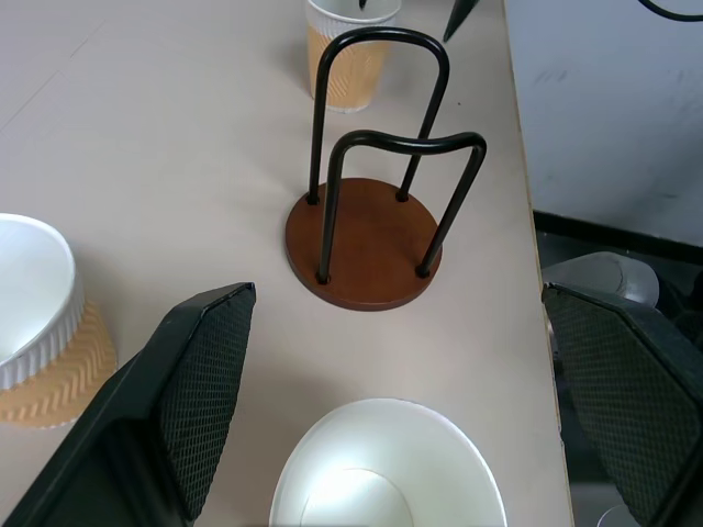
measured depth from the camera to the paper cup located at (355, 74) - 330 mm
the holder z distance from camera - 271 mm
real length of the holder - 152 mm
